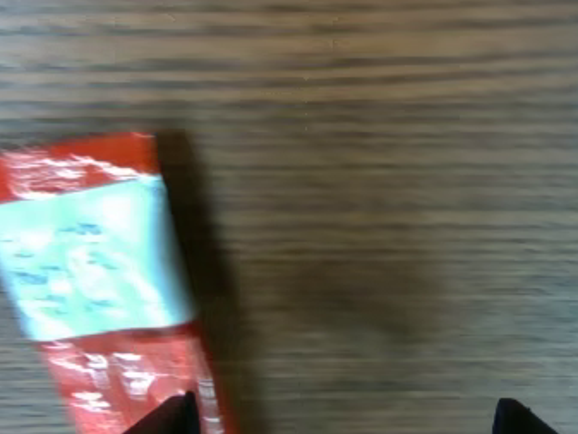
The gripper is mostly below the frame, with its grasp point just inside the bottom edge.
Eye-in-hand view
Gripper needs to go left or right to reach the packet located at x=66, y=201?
Left.
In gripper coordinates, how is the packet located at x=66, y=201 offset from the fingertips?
0.042 m left / 0.039 m up / 0.006 m forward.
